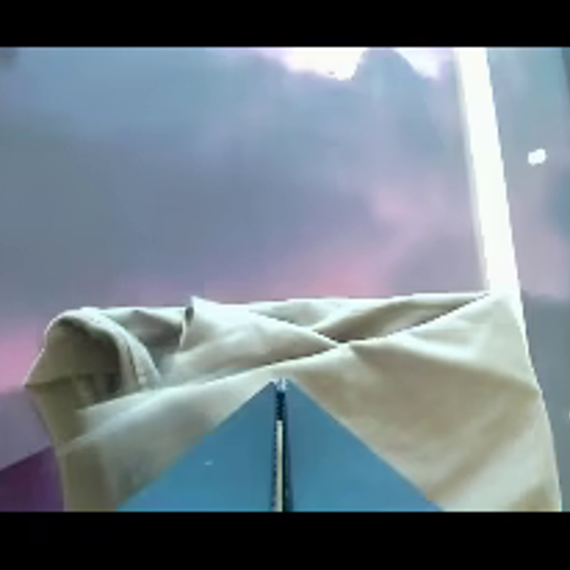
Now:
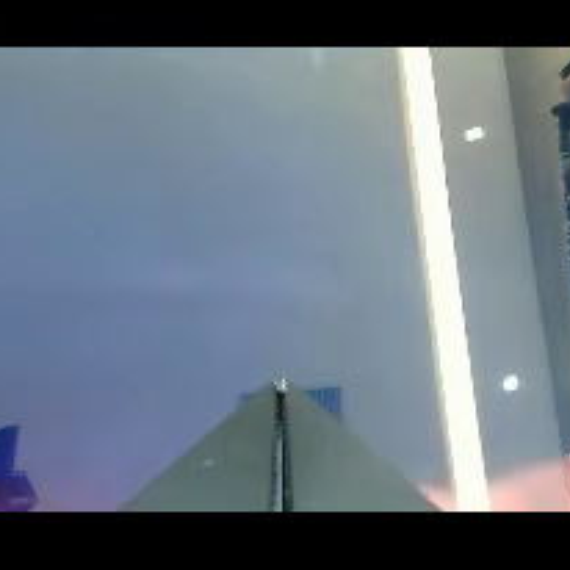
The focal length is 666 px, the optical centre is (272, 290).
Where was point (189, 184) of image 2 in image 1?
[250, 217]
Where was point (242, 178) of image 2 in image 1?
[302, 210]
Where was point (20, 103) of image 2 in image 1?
[89, 143]
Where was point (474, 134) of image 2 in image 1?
[537, 157]
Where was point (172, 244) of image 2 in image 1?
[234, 277]
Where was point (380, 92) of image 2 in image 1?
[442, 121]
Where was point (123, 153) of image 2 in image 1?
[186, 188]
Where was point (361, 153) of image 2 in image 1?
[422, 183]
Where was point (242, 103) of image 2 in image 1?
[302, 136]
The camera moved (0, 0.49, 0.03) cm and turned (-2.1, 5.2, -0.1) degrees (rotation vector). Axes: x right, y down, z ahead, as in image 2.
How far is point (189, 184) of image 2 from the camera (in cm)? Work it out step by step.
In image 1: (250, 217)
Lens distortion: small
Corrected for the turn = (250, 217) rotated by (2.1, -5.2, 0.1) degrees = (189, 191)
Disparity in y = 191 - 184 = 7 px, too small to triangulate
Depth ≈ 43.0 cm
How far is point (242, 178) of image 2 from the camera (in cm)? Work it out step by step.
In image 1: (302, 210)
Lens distortion: small
Corrected for the turn = (302, 210) rotated by (2.1, -5.2, 0.1) degrees = (242, 185)
Disparity in y = 185 - 178 = 7 px, too small to triangulate
Depth ≈ 44.8 cm
